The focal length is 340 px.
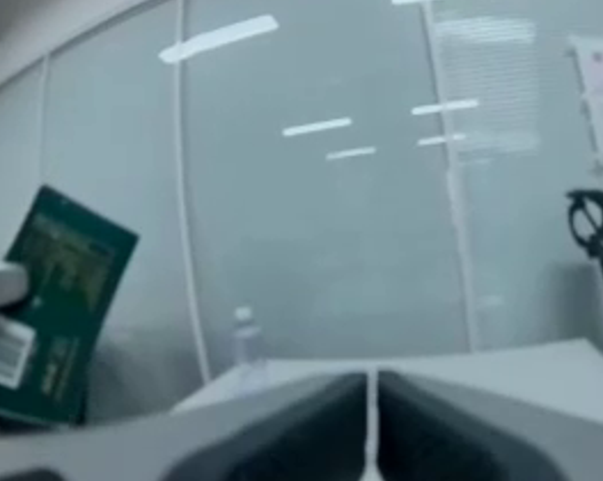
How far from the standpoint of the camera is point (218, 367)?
1468 millimetres

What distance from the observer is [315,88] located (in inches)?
48.86

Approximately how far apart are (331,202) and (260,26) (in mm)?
826

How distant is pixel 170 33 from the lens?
4.913 feet

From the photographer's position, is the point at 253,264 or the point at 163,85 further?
the point at 163,85

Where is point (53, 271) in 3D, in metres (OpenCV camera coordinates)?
(-0.170, 0.023, 0.222)

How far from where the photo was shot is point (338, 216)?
4.050ft

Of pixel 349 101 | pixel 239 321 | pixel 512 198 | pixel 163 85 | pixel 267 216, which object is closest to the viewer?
pixel 239 321

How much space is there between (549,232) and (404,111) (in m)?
0.66

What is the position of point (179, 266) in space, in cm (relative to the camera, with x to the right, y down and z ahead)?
(-52.9, 11.7, 151.0)

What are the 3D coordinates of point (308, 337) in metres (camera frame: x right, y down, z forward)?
(0.020, 0.370, 1.306)

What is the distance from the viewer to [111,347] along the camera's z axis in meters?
1.73

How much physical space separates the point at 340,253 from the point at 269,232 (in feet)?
0.96

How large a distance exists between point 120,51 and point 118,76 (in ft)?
0.48

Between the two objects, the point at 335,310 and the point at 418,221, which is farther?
the point at 335,310

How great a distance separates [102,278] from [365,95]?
1143mm

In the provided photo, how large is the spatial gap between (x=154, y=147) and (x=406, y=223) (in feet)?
3.84

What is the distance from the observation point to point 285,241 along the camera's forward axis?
1.32 metres

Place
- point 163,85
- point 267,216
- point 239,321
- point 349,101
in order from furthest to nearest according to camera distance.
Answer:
1. point 163,85
2. point 267,216
3. point 349,101
4. point 239,321

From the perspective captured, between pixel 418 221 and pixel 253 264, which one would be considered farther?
pixel 253 264

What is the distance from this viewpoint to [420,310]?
1.15 meters

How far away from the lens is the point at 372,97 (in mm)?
1163

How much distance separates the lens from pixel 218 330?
1.45 meters
